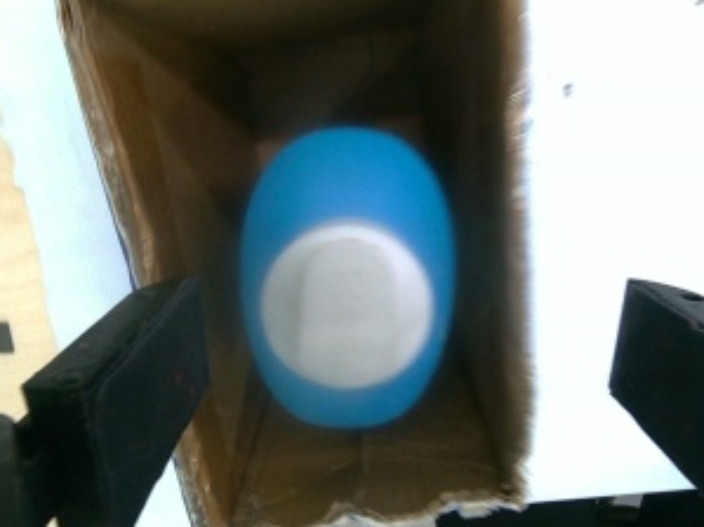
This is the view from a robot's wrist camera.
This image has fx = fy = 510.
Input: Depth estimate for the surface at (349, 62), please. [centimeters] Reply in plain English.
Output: That's 27.5cm.
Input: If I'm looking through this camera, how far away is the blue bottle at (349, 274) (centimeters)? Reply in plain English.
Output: The depth is 11.9cm.
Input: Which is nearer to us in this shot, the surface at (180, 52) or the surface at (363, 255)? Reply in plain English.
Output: Should be the surface at (363, 255).
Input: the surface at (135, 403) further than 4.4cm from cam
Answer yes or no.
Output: Yes
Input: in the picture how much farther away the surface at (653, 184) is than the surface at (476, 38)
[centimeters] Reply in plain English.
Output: 17.2cm, approximately.
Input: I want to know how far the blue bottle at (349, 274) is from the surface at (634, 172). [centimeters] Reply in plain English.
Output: Approximately 26.4cm.
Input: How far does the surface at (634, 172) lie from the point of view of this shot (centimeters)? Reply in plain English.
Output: 31.0cm from the camera.
